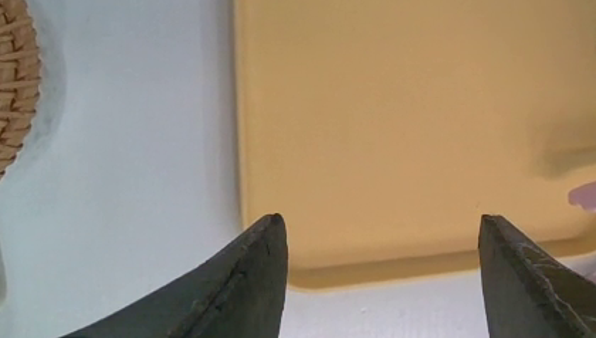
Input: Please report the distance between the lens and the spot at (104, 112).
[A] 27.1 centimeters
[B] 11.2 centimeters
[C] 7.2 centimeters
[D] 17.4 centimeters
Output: A
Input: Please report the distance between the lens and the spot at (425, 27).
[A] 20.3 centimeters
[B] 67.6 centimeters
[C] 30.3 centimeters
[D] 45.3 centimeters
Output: C
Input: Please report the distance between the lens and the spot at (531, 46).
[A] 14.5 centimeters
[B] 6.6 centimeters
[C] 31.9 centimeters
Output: C
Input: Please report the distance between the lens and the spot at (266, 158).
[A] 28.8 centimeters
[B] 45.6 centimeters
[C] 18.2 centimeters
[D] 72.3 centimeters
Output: A
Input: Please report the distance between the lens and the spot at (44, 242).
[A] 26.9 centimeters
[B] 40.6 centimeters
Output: A
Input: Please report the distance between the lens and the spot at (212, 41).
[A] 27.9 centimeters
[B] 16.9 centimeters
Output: A
